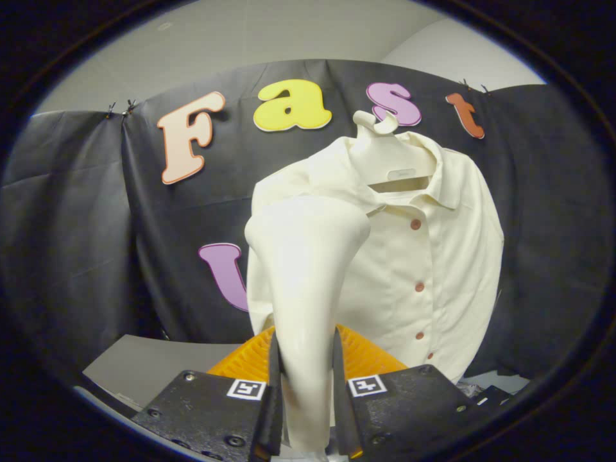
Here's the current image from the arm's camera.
Of the two, the spot at pixel column 266, row 99 and the cream shirt at column 444, row 256, which one is farther back? the spot at pixel column 266, row 99
the depth at the spot at pixel column 226, row 176? around 53.8 centimeters
does the camera sit more than 27 centimeters from the spot at pixel column 281, row 156 yes
How far does the spot at pixel column 328, row 153 sit from the cream shirt at column 444, row 256? around 22.1 centimeters
From this vantage point, how far off is the spot at pixel column 328, row 153? around 24.7 centimeters
Distance of the spot at pixel column 174, row 346 from the lens? around 36.0 centimeters
What's the depth of the spot at pixel column 396, row 320 in this frame? around 23.0 centimeters
How far away from the viewer does the spot at pixel column 161, row 276 sit? around 54.7 centimeters
